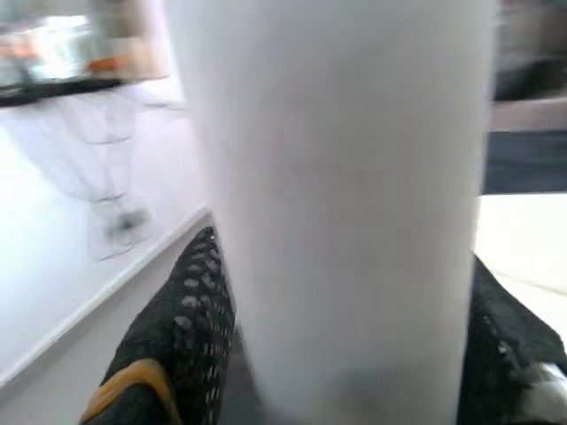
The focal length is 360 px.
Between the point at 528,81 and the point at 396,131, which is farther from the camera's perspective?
the point at 528,81

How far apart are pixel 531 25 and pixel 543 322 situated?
108.7 cm

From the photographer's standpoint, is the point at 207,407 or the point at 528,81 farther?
the point at 528,81

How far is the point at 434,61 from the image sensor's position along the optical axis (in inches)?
1.91

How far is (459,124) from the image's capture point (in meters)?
0.053

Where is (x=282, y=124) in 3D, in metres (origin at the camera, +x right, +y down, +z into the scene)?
(0.000, -0.012, 0.052)

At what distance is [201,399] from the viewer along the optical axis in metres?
0.061

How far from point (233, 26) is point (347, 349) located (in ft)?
0.163

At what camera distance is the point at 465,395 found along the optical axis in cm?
6.1

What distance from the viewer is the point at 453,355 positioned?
0.060 metres

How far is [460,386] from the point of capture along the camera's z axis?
0.062 metres

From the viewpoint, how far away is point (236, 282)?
63 mm

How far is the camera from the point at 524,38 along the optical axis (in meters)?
0.886

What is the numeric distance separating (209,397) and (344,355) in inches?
0.99

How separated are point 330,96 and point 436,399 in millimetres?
52

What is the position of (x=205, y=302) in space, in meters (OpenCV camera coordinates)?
(-0.014, 0.017, 0.064)
